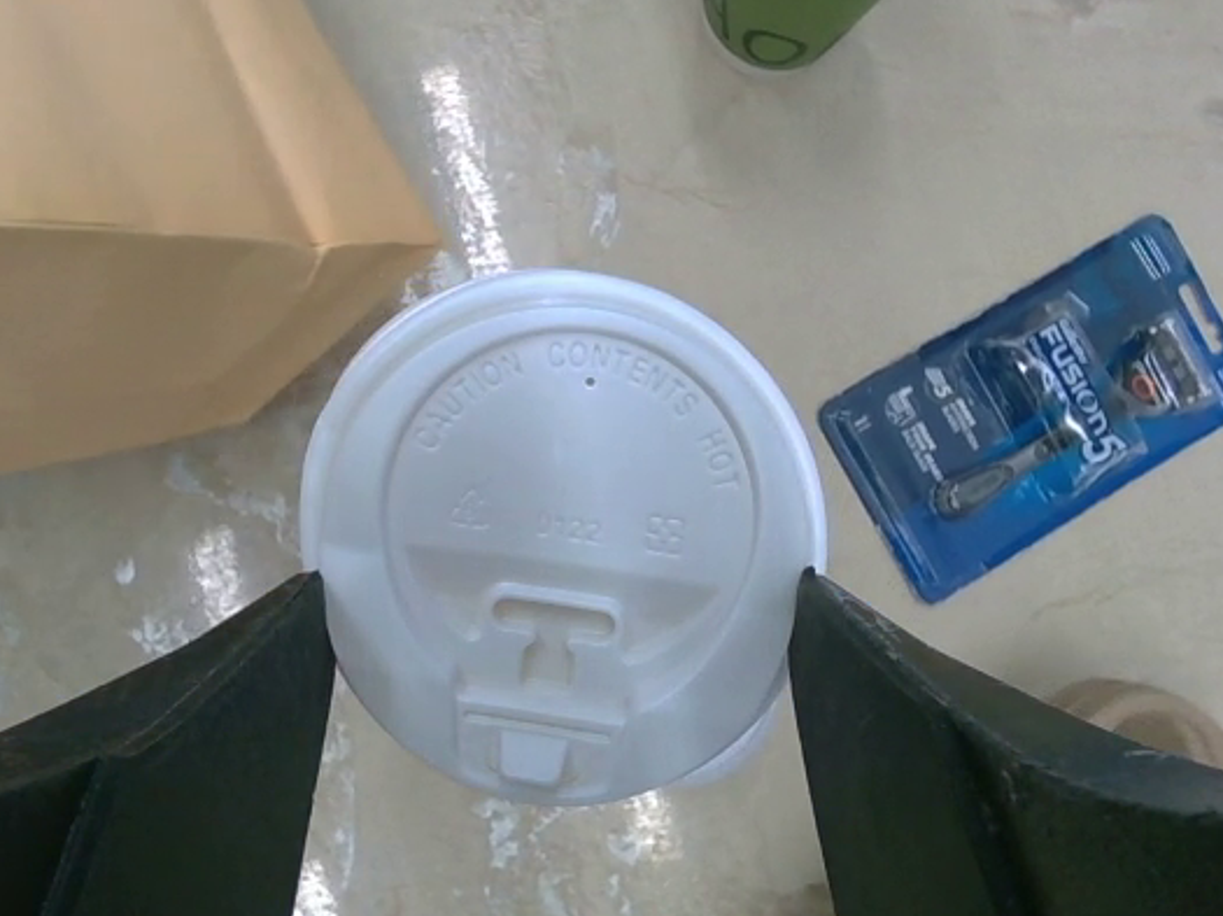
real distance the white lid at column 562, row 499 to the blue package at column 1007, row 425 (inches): 13
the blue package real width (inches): 4
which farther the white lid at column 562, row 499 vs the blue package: blue package
